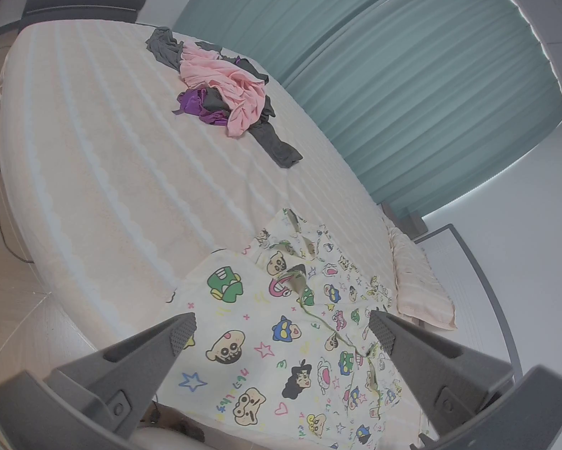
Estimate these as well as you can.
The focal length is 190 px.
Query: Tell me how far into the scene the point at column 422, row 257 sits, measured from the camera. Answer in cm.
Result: 105.5 cm
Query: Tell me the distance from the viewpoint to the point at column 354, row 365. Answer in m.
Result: 0.316 m
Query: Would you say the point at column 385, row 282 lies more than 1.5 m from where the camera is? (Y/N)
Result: N
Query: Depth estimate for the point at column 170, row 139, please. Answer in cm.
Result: 28.0 cm
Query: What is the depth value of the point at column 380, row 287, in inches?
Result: 23.1 in
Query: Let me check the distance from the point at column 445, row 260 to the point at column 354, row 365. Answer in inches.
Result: 46.4 in
